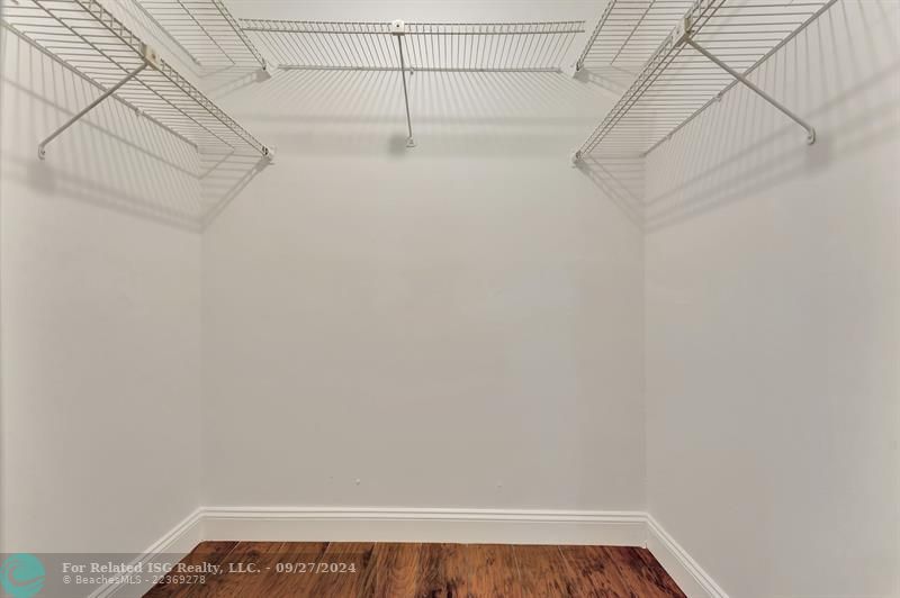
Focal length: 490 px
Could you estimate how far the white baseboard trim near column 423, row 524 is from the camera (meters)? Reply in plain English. 1.77 m or so.
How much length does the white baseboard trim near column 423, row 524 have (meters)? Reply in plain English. It measures roughly 1.60 m.
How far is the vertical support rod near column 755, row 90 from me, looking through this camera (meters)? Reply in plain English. Around 1.13 m.
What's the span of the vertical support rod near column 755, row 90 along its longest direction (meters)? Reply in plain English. 0.38 m, roughly.
